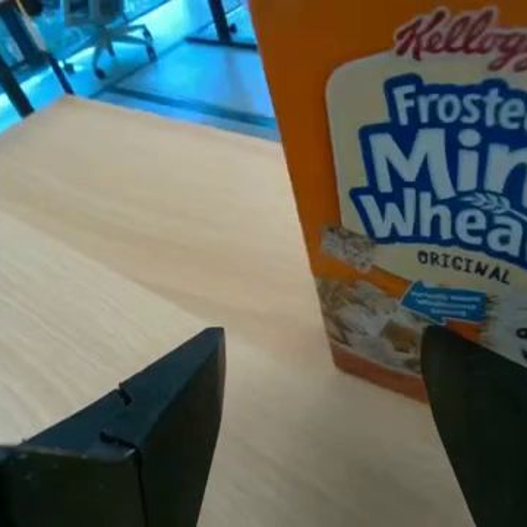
Before approaching the orange box @ (514,131), how far must I move horizontally and vertically to be lined up? Answer in centimetres.
right 2.3 cm and up 5.0 cm
